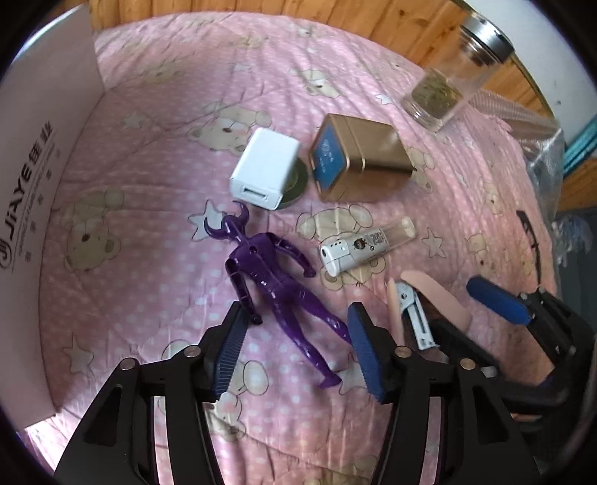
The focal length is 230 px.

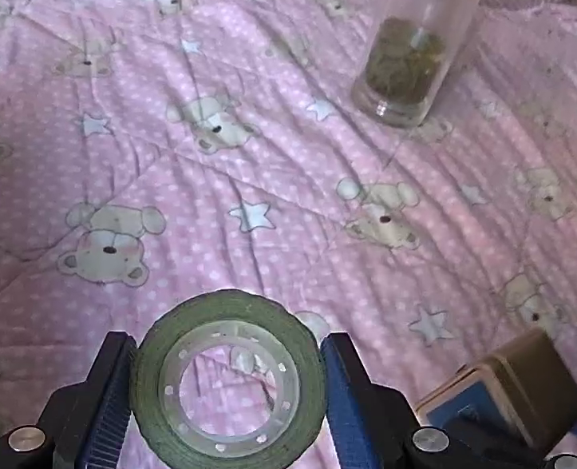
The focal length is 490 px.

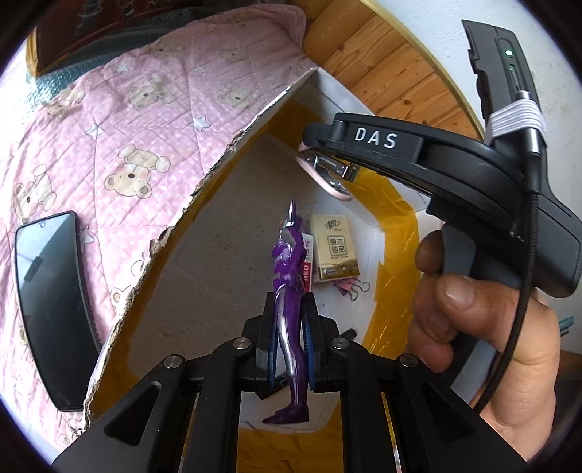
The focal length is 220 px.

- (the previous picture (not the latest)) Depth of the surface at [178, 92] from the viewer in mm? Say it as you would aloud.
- three hundred fifty-eight millimetres
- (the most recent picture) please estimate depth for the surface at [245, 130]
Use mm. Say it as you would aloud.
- ninety-seven millimetres
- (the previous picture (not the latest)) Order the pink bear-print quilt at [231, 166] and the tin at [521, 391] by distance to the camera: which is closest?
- the tin
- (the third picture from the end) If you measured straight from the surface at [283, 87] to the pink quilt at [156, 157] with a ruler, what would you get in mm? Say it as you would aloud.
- one hundred thirty-seven millimetres
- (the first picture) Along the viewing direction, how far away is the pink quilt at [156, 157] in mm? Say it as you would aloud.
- one hundred thirty-four millimetres
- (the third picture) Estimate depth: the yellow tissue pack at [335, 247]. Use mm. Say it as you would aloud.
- two hundred forty millimetres
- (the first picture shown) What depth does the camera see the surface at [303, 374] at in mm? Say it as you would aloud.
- one hundred eighteen millimetres
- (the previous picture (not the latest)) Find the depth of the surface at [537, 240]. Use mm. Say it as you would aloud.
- three hundred forty-eight millimetres
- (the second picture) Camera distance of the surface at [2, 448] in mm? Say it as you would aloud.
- sixty-eight millimetres
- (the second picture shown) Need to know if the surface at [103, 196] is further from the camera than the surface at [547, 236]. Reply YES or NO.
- NO
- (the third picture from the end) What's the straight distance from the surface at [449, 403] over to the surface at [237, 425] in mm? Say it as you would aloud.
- one hundred eight millimetres
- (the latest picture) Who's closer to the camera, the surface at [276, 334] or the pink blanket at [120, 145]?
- the surface at [276, 334]
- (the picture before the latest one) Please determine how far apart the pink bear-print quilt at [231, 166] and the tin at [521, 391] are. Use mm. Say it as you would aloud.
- two hundred twenty-nine millimetres
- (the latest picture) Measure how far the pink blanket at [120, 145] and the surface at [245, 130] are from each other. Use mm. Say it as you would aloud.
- one hundred seventy-five millimetres
